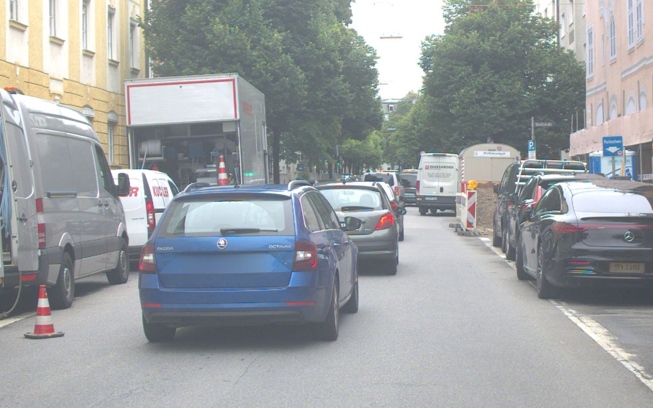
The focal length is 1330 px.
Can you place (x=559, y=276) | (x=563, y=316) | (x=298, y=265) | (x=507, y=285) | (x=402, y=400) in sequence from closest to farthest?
(x=402, y=400), (x=298, y=265), (x=563, y=316), (x=559, y=276), (x=507, y=285)

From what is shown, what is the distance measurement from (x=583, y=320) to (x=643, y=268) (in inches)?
71.8

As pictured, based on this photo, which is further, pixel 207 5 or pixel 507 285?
pixel 207 5

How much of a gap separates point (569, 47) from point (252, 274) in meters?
56.9

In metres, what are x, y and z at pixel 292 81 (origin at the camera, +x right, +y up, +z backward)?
(-1.17, 4.18, -45.84)

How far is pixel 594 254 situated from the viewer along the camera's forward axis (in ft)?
51.9

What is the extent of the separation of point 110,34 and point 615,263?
3210 cm

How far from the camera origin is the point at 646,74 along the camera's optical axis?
4336cm

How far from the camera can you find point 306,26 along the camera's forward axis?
5018 cm

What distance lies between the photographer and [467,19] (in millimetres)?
66039

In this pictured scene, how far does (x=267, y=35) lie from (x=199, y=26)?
2.87 metres

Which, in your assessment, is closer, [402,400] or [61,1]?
[402,400]

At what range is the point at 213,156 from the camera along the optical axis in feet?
104

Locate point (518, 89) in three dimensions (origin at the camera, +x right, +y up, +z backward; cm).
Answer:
(876, 518, -6080)

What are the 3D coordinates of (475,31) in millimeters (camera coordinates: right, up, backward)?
(7040, 8106, -62974)

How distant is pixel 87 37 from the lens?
42.2 meters

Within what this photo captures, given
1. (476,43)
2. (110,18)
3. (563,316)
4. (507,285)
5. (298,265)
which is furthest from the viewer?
(476,43)

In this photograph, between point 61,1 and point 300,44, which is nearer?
point 61,1

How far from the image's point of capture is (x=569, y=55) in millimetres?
63047

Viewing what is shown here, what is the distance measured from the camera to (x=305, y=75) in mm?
46279

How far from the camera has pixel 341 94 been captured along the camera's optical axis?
5908cm

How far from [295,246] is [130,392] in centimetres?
219

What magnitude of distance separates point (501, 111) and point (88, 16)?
24097 mm
